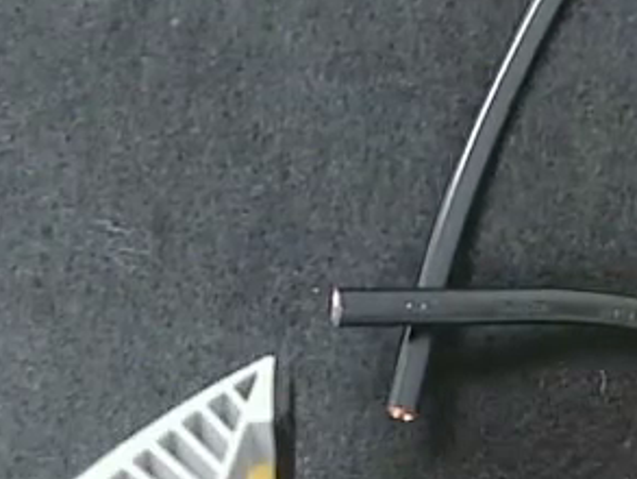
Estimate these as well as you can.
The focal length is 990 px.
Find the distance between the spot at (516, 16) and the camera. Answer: 0.157 m
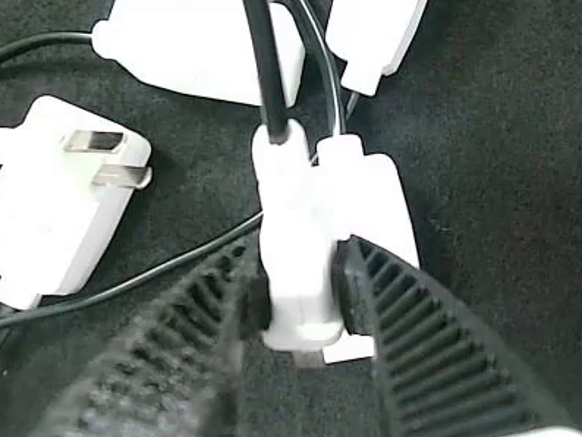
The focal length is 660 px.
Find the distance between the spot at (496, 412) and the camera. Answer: 0.088 m
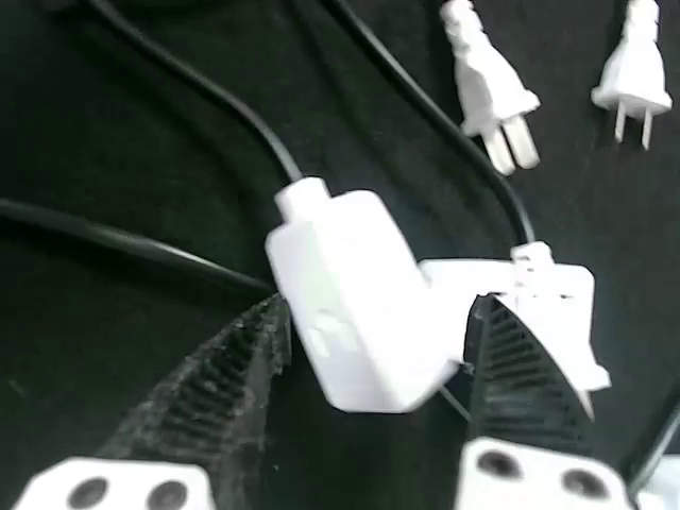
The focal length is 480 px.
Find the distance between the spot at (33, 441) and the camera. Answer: 0.113 m
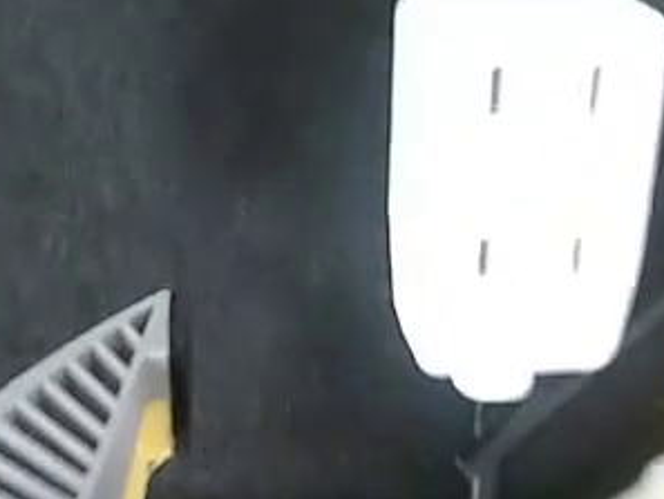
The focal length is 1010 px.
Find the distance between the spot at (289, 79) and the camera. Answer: 0.138 m
